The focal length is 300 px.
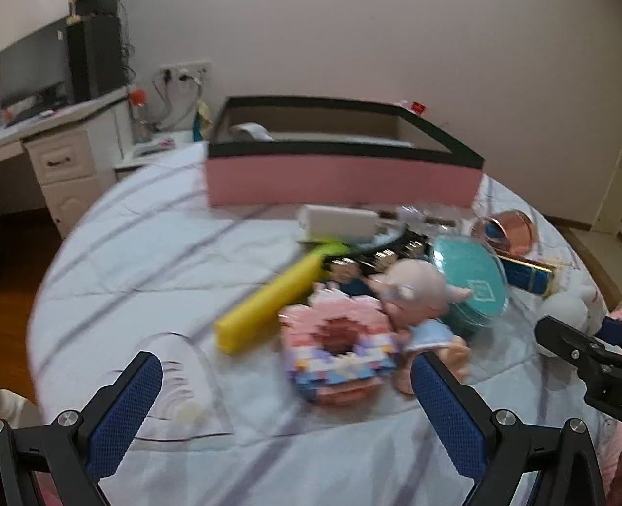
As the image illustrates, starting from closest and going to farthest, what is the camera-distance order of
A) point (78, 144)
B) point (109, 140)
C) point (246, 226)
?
point (246, 226) < point (78, 144) < point (109, 140)

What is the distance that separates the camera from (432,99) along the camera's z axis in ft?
4.429

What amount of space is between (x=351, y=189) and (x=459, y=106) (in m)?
1.565

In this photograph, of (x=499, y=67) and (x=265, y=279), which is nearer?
(x=265, y=279)

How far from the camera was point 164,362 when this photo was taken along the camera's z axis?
0.425 ft

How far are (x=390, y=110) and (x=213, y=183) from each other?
34.3cm

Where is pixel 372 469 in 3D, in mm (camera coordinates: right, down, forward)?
(28, 89, 100)

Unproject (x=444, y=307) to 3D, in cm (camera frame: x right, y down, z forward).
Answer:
(7.3, 2.9, 15.1)

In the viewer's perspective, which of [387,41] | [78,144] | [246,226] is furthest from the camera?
[387,41]

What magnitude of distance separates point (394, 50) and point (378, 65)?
12.1cm

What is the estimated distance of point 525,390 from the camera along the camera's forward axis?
0.131 metres

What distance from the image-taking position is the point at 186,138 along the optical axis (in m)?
1.182

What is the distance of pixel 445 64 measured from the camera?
1.227 meters

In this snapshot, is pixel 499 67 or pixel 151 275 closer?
pixel 151 275

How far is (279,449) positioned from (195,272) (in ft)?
0.400

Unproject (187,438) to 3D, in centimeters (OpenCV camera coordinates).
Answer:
(-5.1, 7.9, 10.2)

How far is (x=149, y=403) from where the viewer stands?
87mm

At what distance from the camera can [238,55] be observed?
1115mm

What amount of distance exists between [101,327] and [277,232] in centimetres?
14.2

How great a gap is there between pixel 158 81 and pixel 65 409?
4.778 ft

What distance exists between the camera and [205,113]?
114.6 cm

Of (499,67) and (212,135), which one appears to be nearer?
(212,135)

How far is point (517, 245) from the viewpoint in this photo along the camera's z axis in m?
0.199
